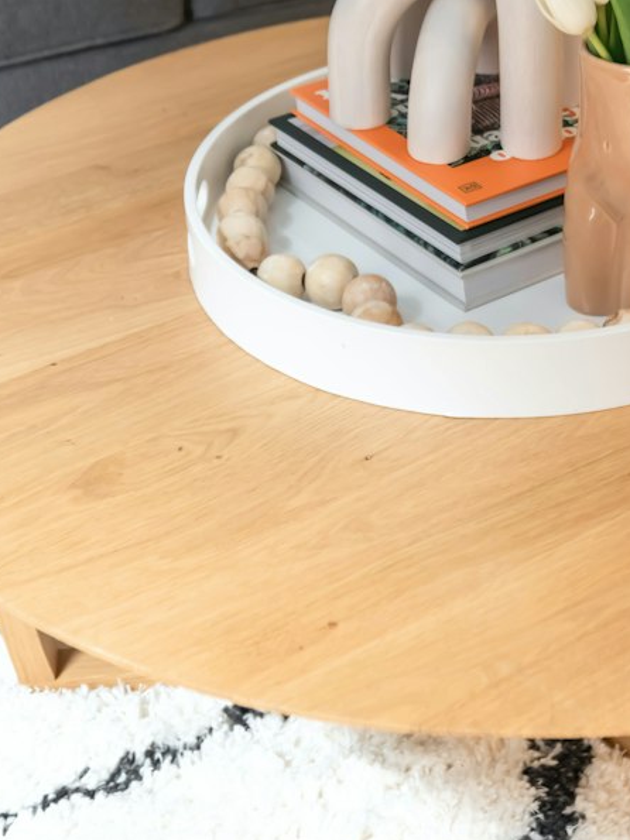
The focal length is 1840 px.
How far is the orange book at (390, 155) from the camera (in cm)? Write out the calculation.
Edges: (297, 119), (568, 169)
Physical size: about 19.3 cm
Apparent size = sqrt((568 - 297)^2 + (169 - 119)^2) = 276 px
Depth = focal length * physical size / apparent size = 1840 * 19.3 / 276 = 128.7 cm
